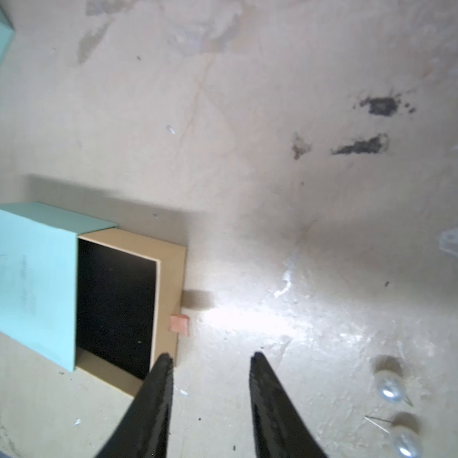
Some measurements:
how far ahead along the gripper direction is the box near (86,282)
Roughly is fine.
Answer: 8 centimetres more.
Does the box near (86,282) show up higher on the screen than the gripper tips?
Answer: Yes.
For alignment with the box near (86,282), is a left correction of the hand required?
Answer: Yes.
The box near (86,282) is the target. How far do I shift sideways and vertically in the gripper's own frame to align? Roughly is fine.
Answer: Shift 8 centimetres left and 2 centimetres down.
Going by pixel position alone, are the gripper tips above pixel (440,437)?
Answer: Yes.
